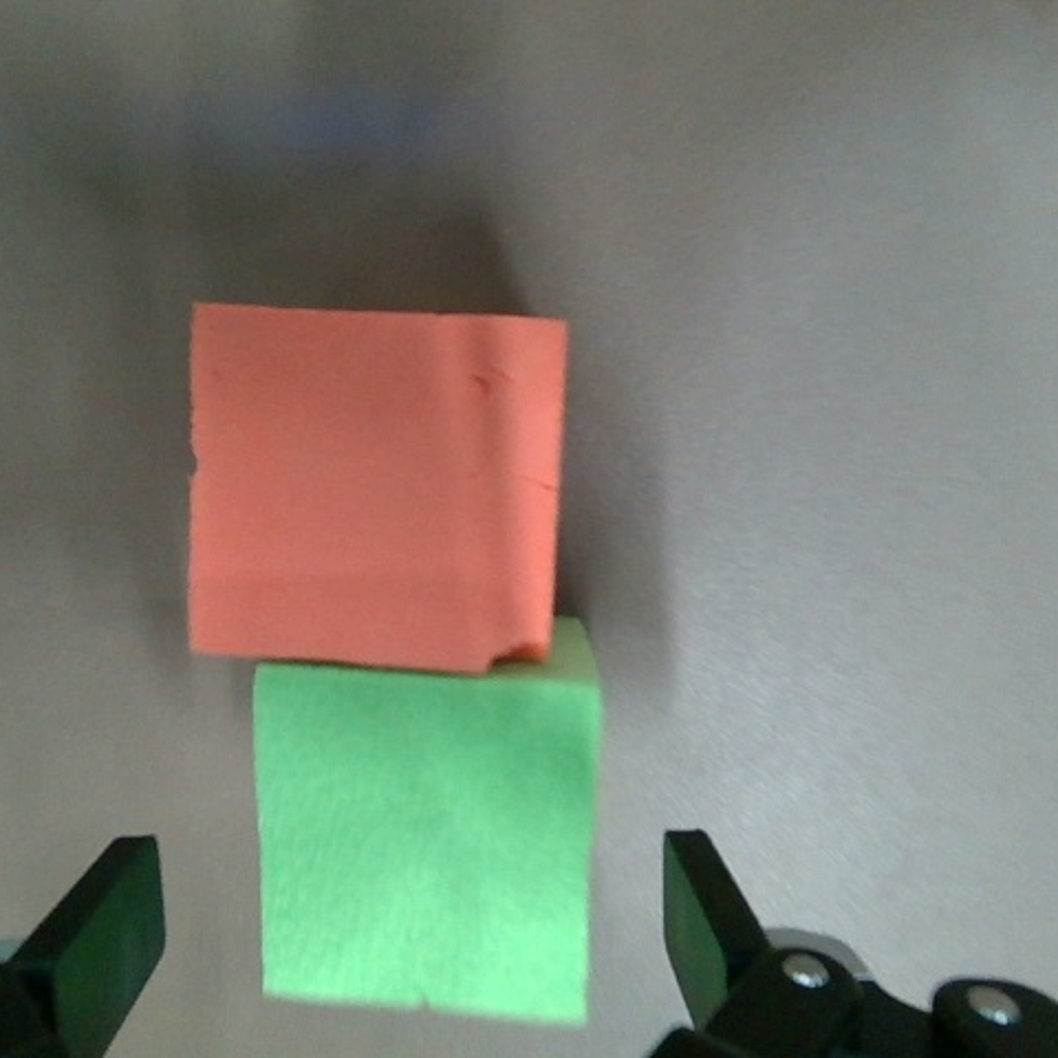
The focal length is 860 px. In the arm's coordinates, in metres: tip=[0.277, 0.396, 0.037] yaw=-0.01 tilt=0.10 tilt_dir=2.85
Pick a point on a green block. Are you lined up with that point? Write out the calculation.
Green block: at (424, 838)
Spot straight below the gripper: (414, 843)
Offset right in the picture ≈ 0.004 m
Offset up in the picture ≈ 0.008 m
Picture right, in the arm's axes = (cos(yaw), sin(yaw)) = (cos(-0.01), sin(-0.01)) = (1.000, -0.010)
Picture up, in the arm's axes = (-sin(yaw), cos(yaw)) = (0.010, 1.000)
Move = offset right × picture right + offset up × picture up = 0.004 × (1.000, -0.010) + 0.008 × (0.010, 1.000) = (0.004, 0.008) m
Target = tip + move = (0.277, 0.396) + (0.004, 0.008) = (0.281, 0.404) m
Distance to move = √(0.004² + 0.008²) = 0.009 m
Lined up (within 0.02 m)? 0.009 < 0.02, so yes
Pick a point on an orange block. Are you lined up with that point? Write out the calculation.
Orange block: at (371, 486)
Spot straight below the gripper: (414, 843)
Offset right in the picture ≈ -0.003 m
Offset up in the picture ≈ 0.069 m
Picture right, in the arm's axes = (cos(yaw), sin(yaw)) = (cos(-0.01), sin(-0.01)) = (1.000, -0.010)
Picture up, in the arm's axes = (-sin(yaw), cos(yaw)) = (0.010, 1.000)
Move = offset right × picture right + offset up × picture up = -0.003 × (1.000, -0.010) + 0.069 × (0.010, 1.000) = (-0.002, 0.069) m
Target = tip + move = (0.277, 0.396) + (-0.002, 0.069) = (0.275, 0.465) m
Distance to move = √((-0.002)² + 0.069²) = 0.069 m
Lined up (within 0.02 m)? 0.069 ≥ 0.02, so no
